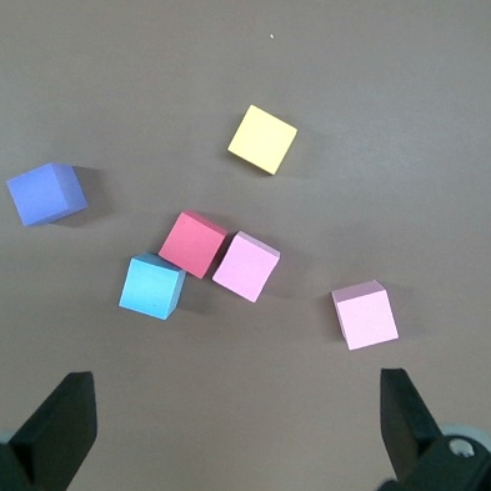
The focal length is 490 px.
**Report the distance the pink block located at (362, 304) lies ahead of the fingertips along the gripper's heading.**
0.398 metres

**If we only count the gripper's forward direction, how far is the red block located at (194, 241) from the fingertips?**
0.416 metres

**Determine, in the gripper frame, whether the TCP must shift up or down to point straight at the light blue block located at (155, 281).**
down

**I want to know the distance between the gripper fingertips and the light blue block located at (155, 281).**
0.437 metres

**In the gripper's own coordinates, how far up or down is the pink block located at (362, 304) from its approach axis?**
down: 0.107 metres

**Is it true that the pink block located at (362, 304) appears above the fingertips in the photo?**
yes

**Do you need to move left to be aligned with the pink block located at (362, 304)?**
no

